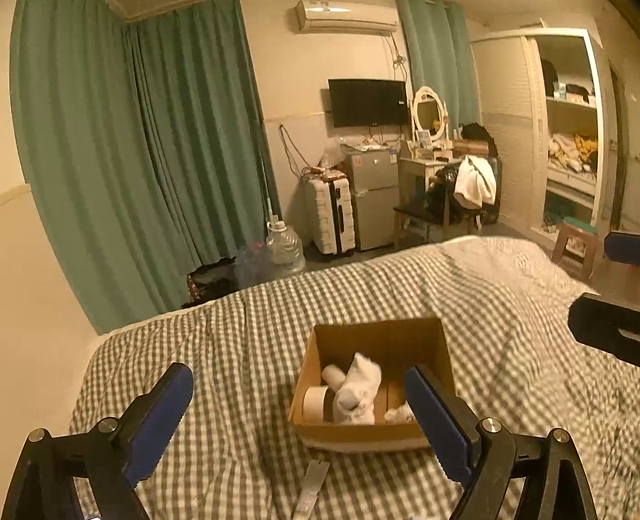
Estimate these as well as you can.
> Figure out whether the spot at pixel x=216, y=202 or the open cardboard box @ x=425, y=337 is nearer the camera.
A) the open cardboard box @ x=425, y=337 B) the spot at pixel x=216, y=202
A
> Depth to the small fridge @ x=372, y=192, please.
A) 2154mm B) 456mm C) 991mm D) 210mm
A
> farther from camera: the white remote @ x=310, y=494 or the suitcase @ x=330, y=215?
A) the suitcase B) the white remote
A
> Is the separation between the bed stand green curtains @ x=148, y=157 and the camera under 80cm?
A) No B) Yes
A
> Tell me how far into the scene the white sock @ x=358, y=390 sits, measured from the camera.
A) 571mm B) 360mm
B
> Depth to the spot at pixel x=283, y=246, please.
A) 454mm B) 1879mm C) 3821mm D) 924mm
B
